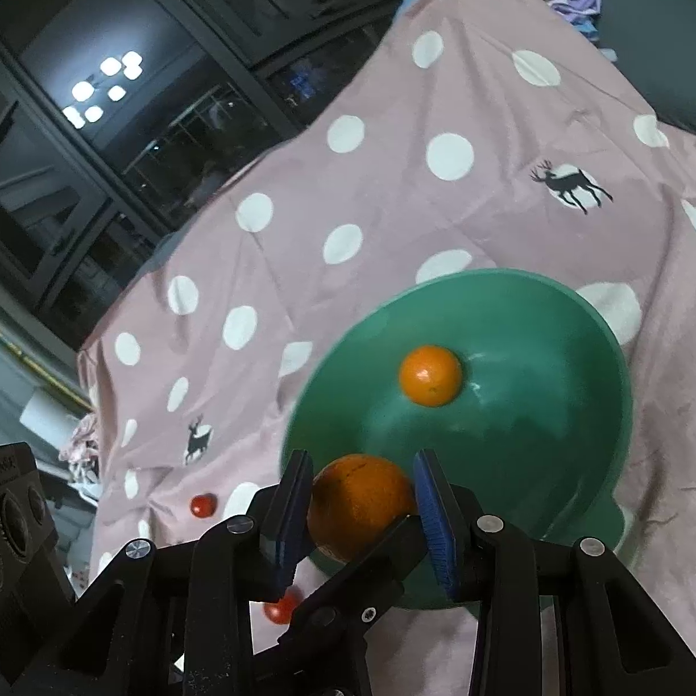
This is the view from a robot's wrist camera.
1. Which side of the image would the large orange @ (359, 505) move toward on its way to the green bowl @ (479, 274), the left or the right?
right
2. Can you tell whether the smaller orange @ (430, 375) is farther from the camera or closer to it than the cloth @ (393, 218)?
closer
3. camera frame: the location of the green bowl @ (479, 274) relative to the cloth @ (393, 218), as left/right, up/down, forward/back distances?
4 centimetres to the right, 14 centimetres down, 23 centimetres back
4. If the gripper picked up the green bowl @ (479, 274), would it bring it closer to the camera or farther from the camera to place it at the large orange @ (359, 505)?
closer
